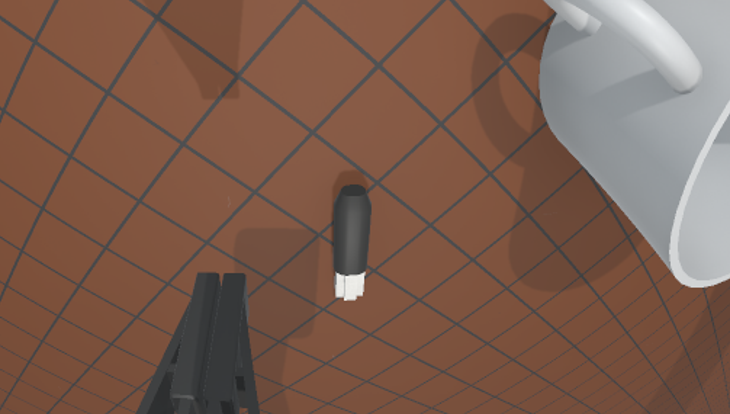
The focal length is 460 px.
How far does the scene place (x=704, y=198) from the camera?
14.4 cm

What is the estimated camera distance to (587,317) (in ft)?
0.831

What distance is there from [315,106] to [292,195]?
0.121ft

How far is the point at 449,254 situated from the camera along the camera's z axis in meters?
0.200

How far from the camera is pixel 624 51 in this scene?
11.0 centimetres

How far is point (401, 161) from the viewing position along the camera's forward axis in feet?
0.550

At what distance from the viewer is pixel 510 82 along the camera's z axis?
15.5cm

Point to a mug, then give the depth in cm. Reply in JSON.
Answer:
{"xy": [681, 122], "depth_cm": 9.1}

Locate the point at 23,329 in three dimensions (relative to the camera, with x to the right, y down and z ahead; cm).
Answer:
(-18.5, 7.1, 19.6)

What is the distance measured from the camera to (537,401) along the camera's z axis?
0.312 metres

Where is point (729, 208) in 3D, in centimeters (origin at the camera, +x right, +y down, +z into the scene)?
(13.7, 0.2, 13.4)

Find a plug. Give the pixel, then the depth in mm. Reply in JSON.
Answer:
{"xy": [351, 240], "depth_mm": 171}

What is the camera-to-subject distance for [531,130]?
0.168 metres
